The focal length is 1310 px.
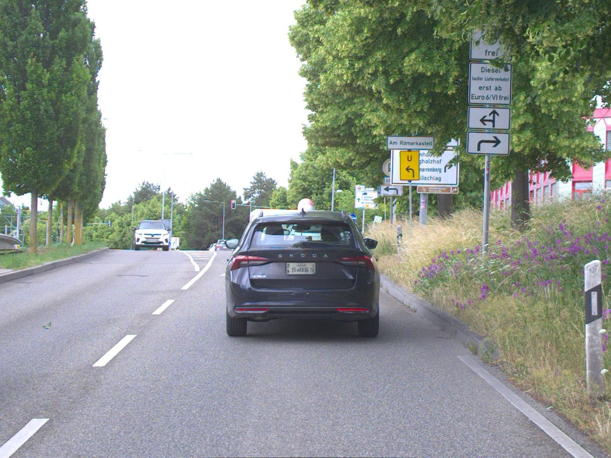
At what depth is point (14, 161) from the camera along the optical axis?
139 feet

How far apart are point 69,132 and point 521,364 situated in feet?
103

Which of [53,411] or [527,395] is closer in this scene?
[53,411]

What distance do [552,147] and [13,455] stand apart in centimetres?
1787

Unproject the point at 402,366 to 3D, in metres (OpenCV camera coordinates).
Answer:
(0.92, 1.31, 12.47)

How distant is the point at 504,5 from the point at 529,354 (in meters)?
3.54

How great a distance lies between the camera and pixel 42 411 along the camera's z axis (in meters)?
9.66

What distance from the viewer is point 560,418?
9.51 m

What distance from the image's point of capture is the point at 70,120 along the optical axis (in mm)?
42215

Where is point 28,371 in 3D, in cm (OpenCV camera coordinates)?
(-254, 130, 1200)

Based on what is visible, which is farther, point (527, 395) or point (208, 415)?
point (527, 395)

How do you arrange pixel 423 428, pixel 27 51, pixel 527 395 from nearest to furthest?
1. pixel 423 428
2. pixel 527 395
3. pixel 27 51

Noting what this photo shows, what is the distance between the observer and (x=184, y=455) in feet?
26.4

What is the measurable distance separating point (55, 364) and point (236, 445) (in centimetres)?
476

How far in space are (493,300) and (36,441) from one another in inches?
303

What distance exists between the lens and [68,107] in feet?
138

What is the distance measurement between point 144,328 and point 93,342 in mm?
1737

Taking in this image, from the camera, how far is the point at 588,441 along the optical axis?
28.4 feet

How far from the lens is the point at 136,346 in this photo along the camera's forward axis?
1429cm

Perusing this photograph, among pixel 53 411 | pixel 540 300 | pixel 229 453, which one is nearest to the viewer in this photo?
pixel 229 453

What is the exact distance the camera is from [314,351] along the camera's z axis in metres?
13.8

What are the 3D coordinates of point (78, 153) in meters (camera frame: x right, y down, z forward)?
(-7.36, -2.43, 42.36)
